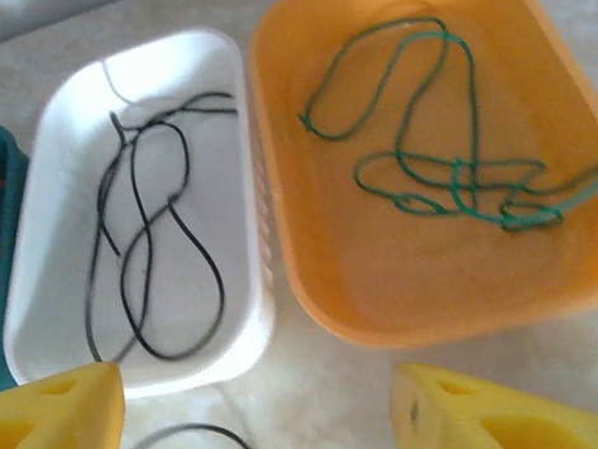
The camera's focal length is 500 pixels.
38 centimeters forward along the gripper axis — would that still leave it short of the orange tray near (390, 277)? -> no
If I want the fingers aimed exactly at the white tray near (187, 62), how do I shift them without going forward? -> 4.9 centimeters left, then 0.4 centimeters up
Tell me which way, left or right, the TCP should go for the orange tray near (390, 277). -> right
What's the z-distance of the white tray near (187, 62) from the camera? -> ~36.9 centimeters
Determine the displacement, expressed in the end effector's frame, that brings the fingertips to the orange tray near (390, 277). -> 8.0 centimeters right, then 9.6 centimeters down, then 17.4 centimeters forward
